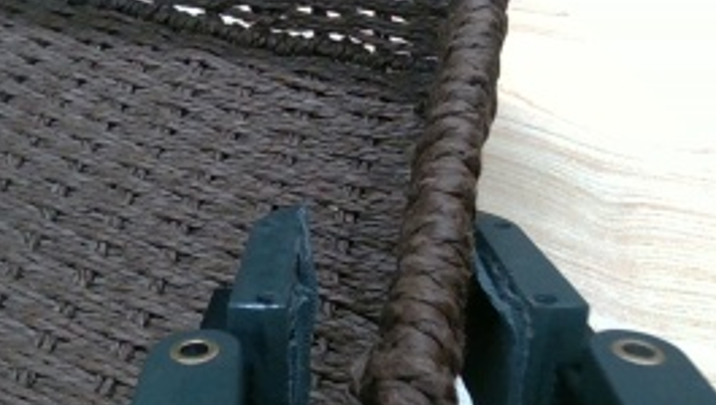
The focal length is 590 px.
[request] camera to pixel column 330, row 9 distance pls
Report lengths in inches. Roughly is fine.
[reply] Estimated at 9 in.
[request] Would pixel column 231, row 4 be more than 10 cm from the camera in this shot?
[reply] yep
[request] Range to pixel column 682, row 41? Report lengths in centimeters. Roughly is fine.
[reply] It's about 28 cm away.
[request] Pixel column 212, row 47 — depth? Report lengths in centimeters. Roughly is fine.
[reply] Estimated at 26 cm.
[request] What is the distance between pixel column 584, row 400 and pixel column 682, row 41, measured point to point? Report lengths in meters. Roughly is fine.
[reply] About 0.25 m, straight-line.
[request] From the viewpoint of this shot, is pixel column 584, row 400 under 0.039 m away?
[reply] nope
